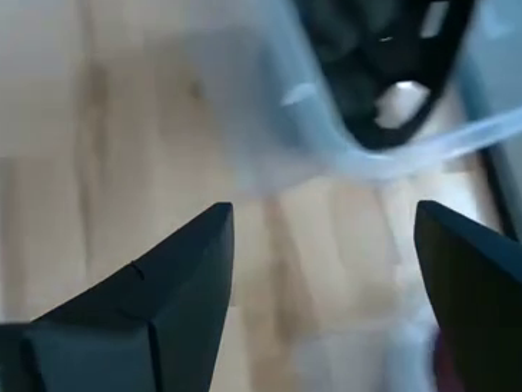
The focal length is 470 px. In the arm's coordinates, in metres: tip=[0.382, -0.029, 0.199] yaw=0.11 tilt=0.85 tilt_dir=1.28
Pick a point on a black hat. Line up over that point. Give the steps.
Black hat: pixel (392, 22)
Spot straight below the gripper: (170, 304)
Offset right in the picture ~ 0.122 m
Offset up in the picture ~ 0.193 m
Picture right, in the arm's axes = (cos(yaw), sin(yaw)) = (cos(0.11), sin(0.11)) = (0.994, 0.110)
Picture up, in the arm's axes = (-sin(yaw), cos(yaw)) = (-0.110, 0.994)
Move = offset right * picture right + offset up * picture up = 0.122 * (0.994, 0.110) + 0.193 * (-0.110, 0.994) = (0.100, 0.205) m
New position = tip + move = (0.382, -0.029) + (0.100, 0.205) = (0.482, 0.176) m
Distance to move = sqrt(0.100**2 + 0.205**2) = 0.228 m
Lined up before moving (within 0.02 m)? 0.228 >= 0.02, so no
